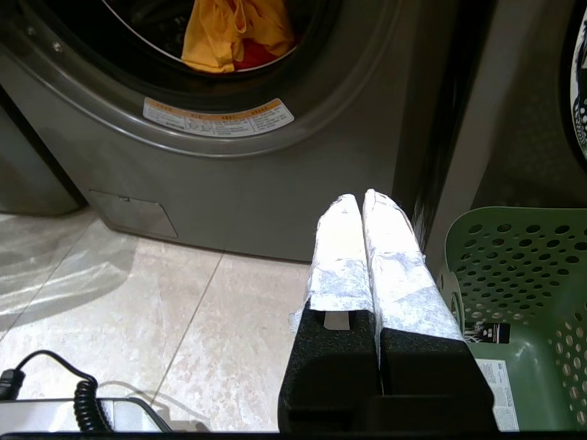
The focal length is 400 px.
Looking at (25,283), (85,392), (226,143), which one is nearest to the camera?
(85,392)

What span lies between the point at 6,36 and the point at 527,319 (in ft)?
3.040

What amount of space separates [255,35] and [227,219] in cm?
32.8

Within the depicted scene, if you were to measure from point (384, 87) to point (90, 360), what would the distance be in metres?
0.701

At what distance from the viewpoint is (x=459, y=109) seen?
485mm

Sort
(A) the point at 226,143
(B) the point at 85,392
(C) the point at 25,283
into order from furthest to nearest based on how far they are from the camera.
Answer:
(C) the point at 25,283
(A) the point at 226,143
(B) the point at 85,392

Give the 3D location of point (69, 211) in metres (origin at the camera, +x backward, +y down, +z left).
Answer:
(-0.970, -0.021, 0.524)

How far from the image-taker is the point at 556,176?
467 mm

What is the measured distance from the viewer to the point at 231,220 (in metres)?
0.767

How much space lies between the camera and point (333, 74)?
508mm

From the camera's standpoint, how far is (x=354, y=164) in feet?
1.917

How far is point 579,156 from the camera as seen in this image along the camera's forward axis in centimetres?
42.9

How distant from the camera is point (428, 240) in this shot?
0.689m

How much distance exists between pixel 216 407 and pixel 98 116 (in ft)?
1.685

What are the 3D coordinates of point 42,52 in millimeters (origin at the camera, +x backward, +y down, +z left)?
(-599, -243, 362)

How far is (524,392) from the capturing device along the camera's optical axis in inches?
25.00

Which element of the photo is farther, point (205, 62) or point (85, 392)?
point (205, 62)

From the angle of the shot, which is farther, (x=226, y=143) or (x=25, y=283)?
(x=25, y=283)

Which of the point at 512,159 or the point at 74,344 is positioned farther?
the point at 74,344

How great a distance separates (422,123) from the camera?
517 millimetres

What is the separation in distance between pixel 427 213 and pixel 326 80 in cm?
29.3

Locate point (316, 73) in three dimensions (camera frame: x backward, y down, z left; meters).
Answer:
(-0.515, -0.193, -0.031)

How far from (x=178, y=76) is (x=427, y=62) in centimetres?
40.1
